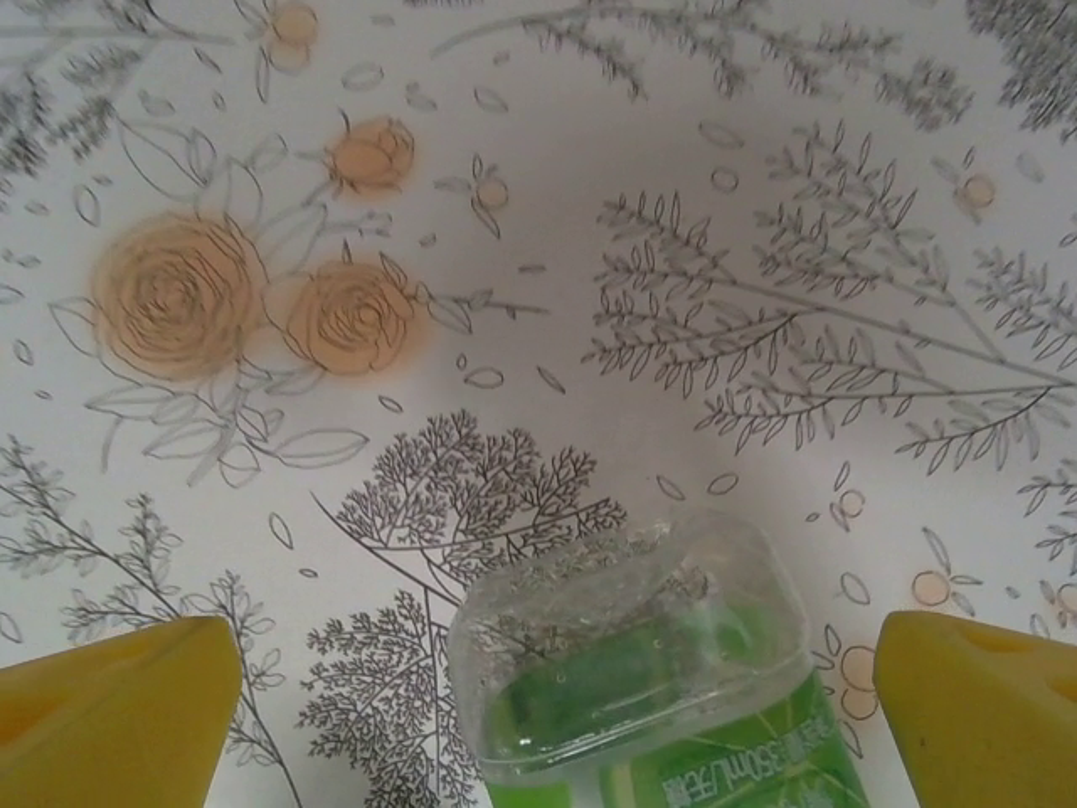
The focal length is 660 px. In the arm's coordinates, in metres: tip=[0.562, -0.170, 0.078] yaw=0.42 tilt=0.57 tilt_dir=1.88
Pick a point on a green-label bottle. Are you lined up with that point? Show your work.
Green-label bottle: at (648, 682)
Spot straight below the gripper: (550, 625)
Gap right in the image ≈ 0.013 m
Gap up in the image ≈ -0.006 m
Image right, in the arm's axes = (cos(yaw), sin(yaw)) = (cos(0.42), sin(0.42)) = (0.913, 0.408)
Image up, in the arm's axes = (-sin(yaw), cos(yaw)) = (-0.408, 0.913)
Move = gap right × image right + gap up × image up = 0.013 × (0.913, 0.408) + (-0.006) × (-0.408, 0.913) = (0.014, 0.000) m
New position = tip + move = (0.562, -0.170) + (0.014, 0.000) = (0.576, -0.170) m
Length of the move = √(0.014² + 0.000²) = 0.014 m
Lined up (within 0.02 m)? 0.014 < 0.02, so yes
